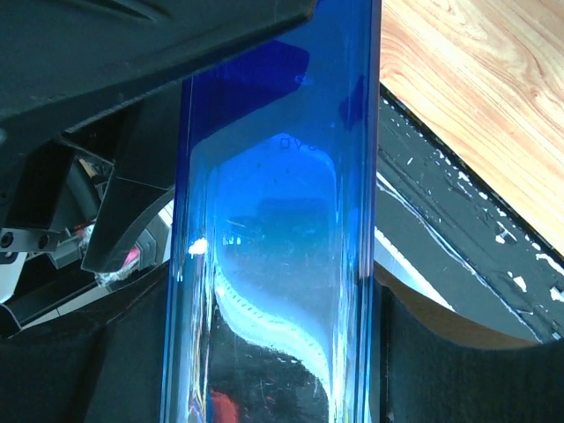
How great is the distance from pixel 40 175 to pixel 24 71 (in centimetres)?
8.9

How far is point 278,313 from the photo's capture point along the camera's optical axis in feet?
0.33

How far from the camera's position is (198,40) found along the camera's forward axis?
0.258ft

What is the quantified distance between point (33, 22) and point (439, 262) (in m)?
0.38

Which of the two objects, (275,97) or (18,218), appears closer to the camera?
(275,97)

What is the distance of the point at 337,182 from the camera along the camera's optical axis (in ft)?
0.34

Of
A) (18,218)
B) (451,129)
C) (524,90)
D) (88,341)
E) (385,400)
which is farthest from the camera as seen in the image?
(451,129)

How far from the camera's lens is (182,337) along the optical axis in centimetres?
10.3

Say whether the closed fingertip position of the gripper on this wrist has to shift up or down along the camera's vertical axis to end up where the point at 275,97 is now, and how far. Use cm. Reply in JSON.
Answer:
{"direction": "up", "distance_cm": 5.2}

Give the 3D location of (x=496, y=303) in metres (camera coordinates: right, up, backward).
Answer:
(0.204, -0.088, -0.354)

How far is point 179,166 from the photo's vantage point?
0.357 feet

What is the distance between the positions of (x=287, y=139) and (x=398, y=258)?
13.61 inches

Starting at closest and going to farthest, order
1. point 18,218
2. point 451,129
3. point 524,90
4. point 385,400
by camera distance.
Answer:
point 385,400 → point 18,218 → point 524,90 → point 451,129

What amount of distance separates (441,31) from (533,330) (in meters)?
0.28

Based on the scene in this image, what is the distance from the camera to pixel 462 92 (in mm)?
298

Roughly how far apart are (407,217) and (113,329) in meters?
0.35

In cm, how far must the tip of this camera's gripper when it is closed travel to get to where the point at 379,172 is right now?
26.7

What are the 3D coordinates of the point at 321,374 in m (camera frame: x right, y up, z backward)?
(0.010, -0.043, -0.100)

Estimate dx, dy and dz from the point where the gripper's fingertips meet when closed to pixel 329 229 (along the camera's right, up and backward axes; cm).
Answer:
(1.6, 1.4, 4.7)

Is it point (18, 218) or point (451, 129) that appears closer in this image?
point (18, 218)

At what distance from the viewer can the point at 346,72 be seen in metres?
0.11

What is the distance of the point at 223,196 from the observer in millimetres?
105

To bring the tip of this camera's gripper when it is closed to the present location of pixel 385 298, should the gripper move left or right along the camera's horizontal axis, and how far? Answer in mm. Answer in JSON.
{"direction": "right", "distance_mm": 30}

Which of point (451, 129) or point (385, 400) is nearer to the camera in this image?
point (385, 400)

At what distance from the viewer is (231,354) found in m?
0.10

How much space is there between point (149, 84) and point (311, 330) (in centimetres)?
7.2

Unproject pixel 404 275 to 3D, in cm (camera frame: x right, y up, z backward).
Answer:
(13.8, -7.2, -42.2)
